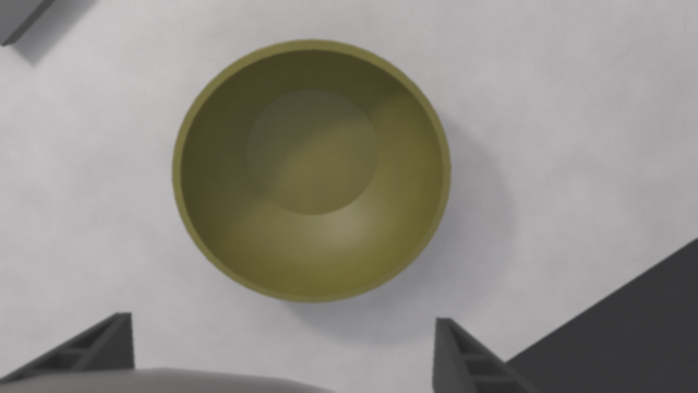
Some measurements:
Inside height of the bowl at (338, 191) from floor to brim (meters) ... 0.04 m
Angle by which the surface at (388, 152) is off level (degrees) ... 36 deg
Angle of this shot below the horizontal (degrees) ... 68 deg
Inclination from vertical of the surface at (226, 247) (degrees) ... 15 deg
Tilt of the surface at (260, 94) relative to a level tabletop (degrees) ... 38 deg
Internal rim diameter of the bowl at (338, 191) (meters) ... 0.12 m
